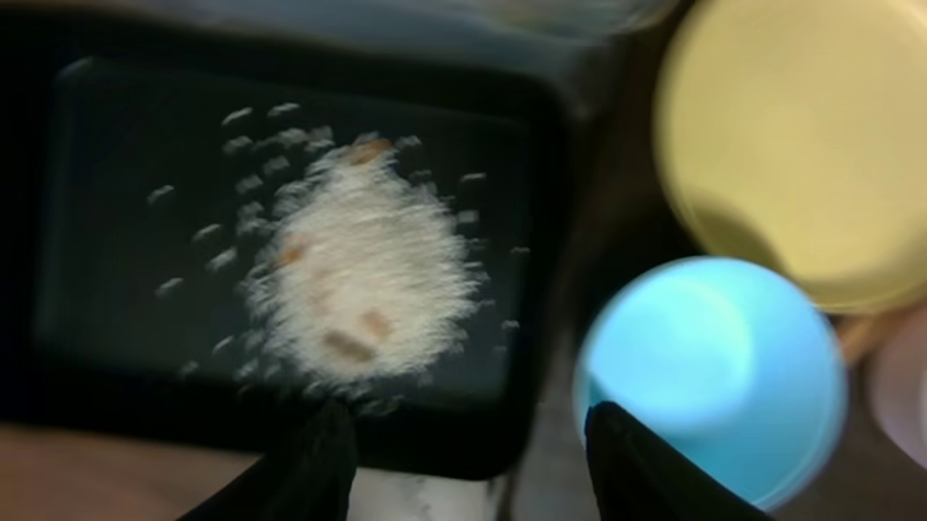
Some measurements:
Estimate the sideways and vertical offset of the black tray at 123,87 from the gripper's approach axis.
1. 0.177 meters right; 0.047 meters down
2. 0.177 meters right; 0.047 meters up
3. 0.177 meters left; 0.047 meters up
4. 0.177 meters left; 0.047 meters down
3
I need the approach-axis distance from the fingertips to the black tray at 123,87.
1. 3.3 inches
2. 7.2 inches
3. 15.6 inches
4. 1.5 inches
2
